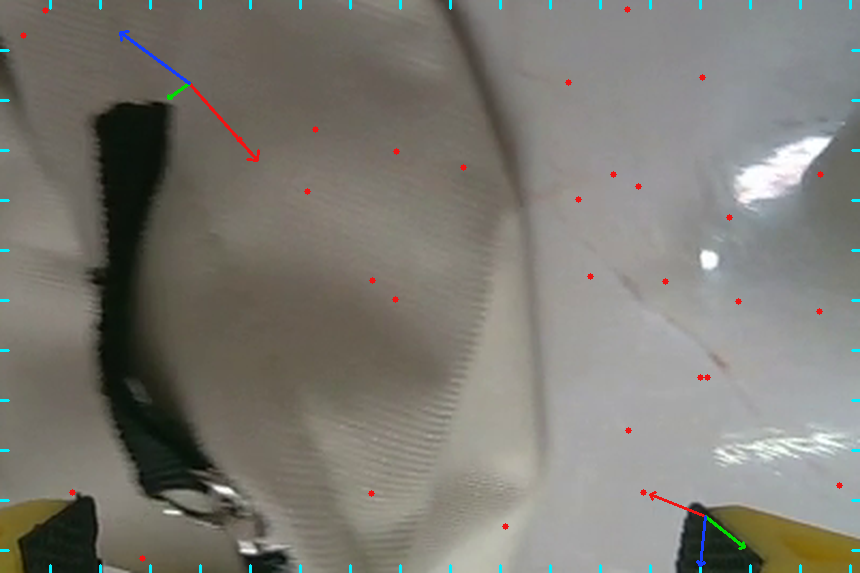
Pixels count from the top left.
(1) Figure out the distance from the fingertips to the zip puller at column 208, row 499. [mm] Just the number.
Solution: 23
